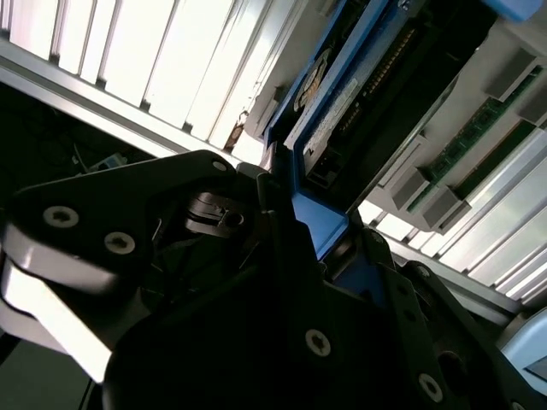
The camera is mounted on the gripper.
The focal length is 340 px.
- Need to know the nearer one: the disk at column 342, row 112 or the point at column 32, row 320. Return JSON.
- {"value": "point at column 32, row 320"}
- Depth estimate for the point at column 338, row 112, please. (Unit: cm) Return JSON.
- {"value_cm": 13.2}
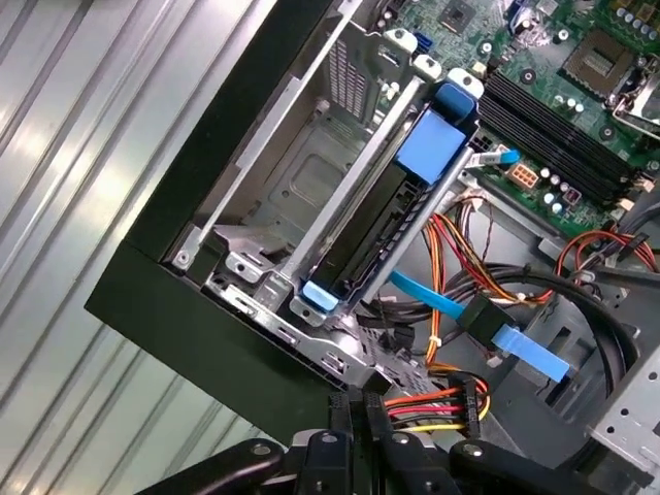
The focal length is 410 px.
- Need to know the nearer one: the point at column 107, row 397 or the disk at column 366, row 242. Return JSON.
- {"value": "disk at column 366, row 242"}
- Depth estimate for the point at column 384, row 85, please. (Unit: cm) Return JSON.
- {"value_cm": 22.1}
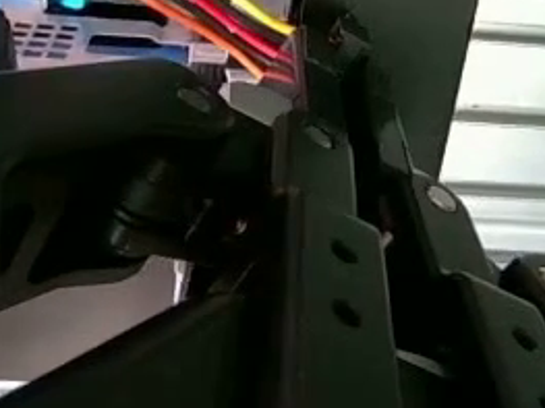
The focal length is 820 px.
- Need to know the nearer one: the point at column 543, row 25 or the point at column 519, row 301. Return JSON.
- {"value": "point at column 519, row 301"}
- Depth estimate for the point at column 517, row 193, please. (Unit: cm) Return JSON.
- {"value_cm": 40.0}
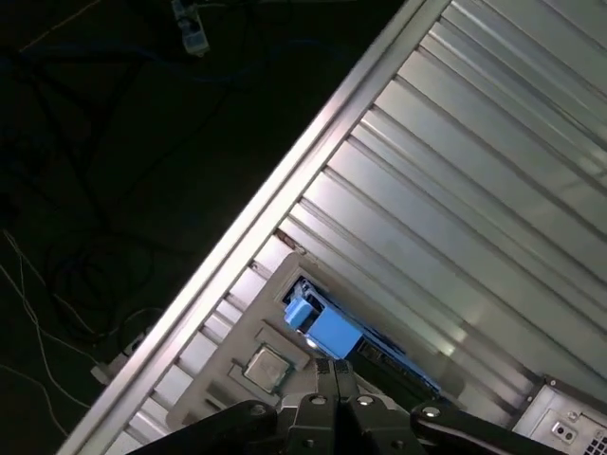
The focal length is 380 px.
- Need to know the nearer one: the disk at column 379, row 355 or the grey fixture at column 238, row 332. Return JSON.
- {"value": "disk"}
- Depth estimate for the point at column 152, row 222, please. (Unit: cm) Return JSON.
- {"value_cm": 118.8}
